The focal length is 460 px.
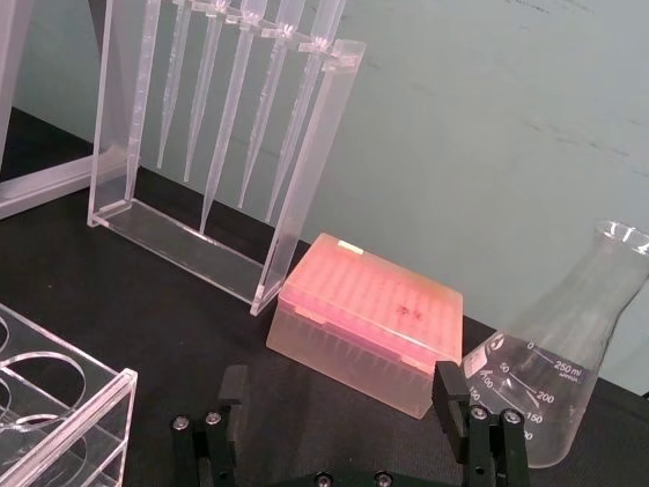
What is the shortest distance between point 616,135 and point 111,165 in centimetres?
60.4

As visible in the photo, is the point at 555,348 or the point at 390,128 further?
the point at 390,128

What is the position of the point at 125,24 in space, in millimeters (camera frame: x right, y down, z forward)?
(-126, -139, 280)

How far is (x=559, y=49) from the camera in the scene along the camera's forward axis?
573 mm

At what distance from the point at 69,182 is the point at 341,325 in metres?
0.256

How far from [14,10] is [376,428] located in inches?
13.08

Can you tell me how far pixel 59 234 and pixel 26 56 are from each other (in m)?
0.666

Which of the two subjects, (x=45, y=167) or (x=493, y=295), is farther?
(x=493, y=295)

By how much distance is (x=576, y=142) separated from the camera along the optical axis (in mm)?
614

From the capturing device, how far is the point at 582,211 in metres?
0.649

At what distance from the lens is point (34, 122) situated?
462 millimetres

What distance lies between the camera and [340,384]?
29.6 centimetres

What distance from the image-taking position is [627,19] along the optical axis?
21.41 inches

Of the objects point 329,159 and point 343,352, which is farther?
point 329,159

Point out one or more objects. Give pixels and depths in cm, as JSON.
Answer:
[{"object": "pink tip box", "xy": [366, 329], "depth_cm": 27.6}, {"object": "flask", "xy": [568, 364], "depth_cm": 25.9}]

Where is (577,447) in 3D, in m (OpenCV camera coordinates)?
(0.176, 0.142, 0.323)

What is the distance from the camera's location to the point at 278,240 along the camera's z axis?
29.8 centimetres

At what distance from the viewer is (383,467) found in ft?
0.840
